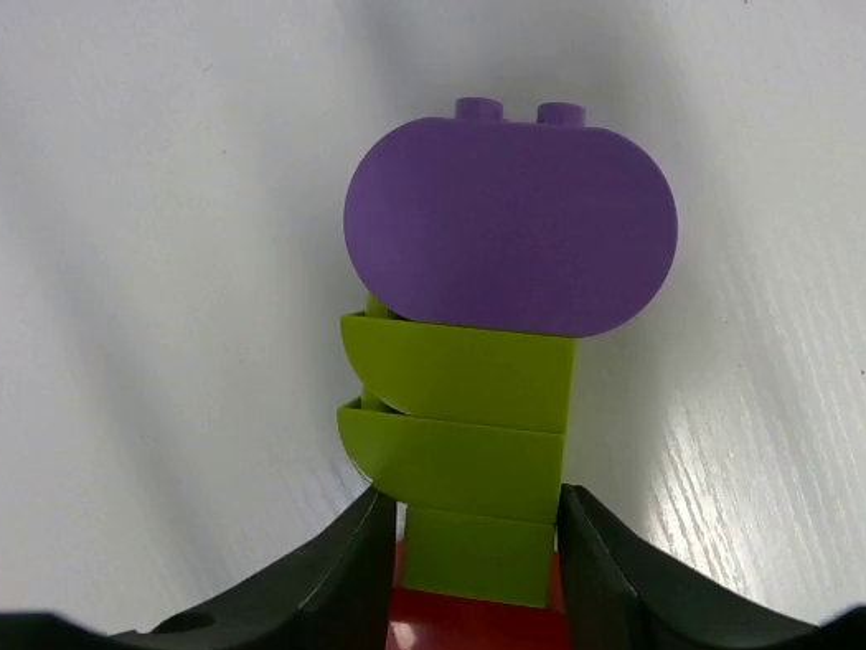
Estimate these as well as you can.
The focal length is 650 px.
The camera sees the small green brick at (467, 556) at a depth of 13.4 centimeters.
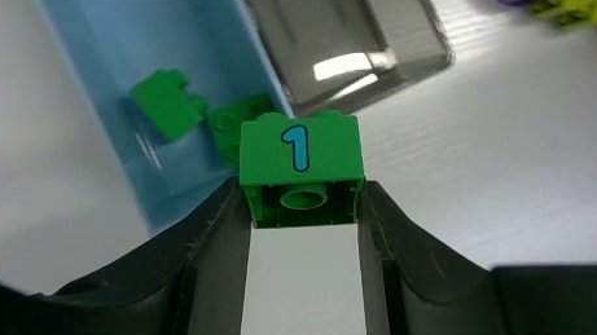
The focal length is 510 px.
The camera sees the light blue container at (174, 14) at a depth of 27.0 centimeters.
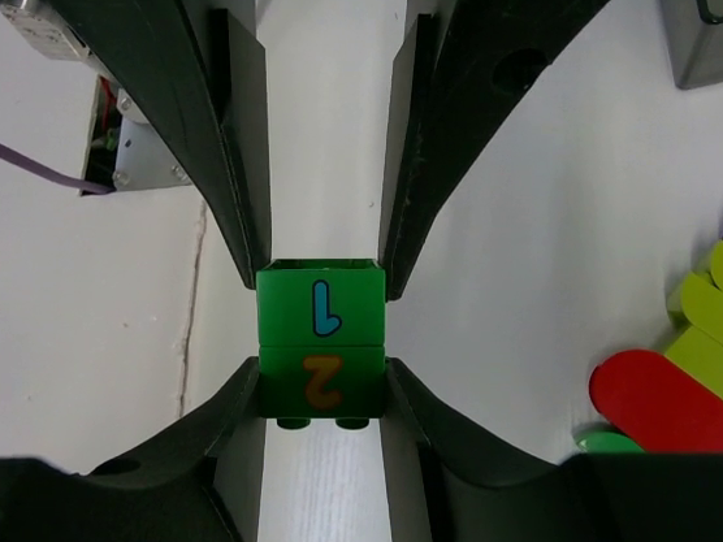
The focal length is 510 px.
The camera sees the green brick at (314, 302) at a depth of 12.8 centimeters.
